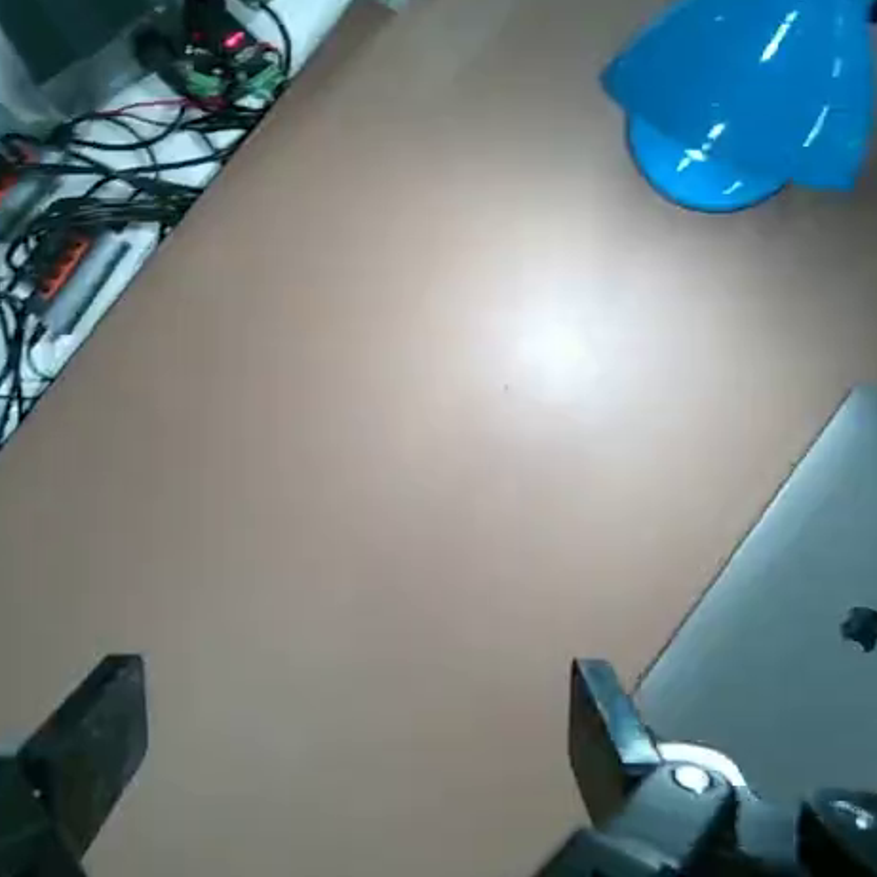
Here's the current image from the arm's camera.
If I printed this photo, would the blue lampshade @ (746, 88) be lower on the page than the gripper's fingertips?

no

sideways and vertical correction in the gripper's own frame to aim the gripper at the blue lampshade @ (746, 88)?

right: 13.5 centimetres / up: 16.3 centimetres

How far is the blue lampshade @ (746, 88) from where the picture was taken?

27.4 centimetres

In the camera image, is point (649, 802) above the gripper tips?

no

